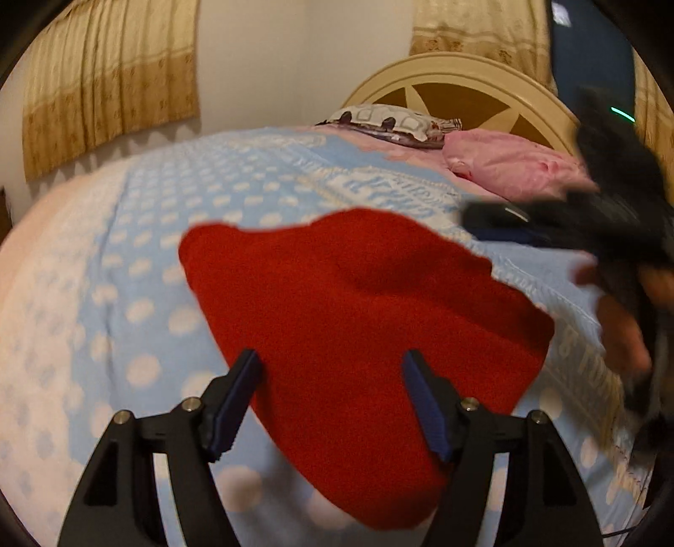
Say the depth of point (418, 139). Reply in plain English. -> It's 741 mm away.
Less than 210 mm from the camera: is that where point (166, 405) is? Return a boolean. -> True
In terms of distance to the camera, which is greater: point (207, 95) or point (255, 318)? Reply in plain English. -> It's point (207, 95).
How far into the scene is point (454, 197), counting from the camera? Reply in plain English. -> 426 mm from the camera.
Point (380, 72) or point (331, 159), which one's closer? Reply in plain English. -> It looks like point (331, 159) is nearer.
